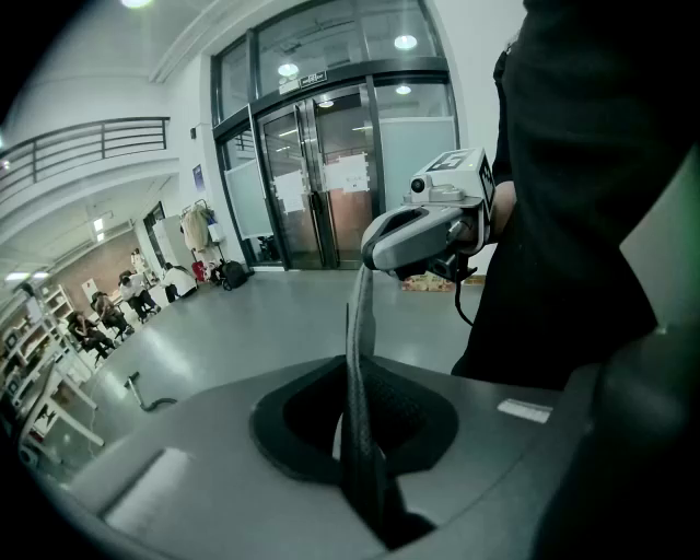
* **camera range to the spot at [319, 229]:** 2222 mm
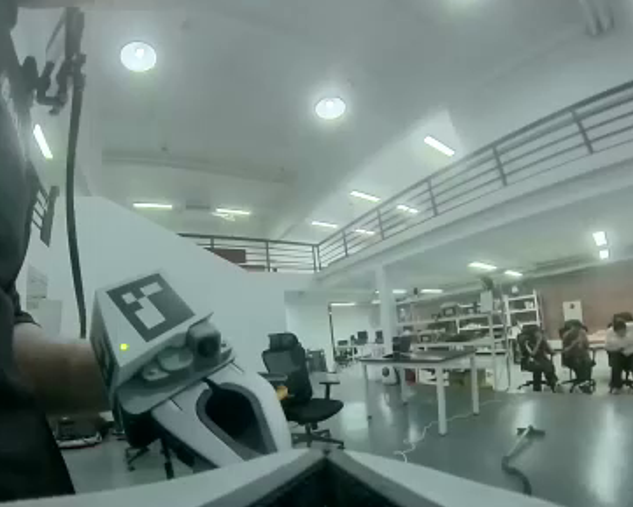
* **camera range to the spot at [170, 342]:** 177 mm
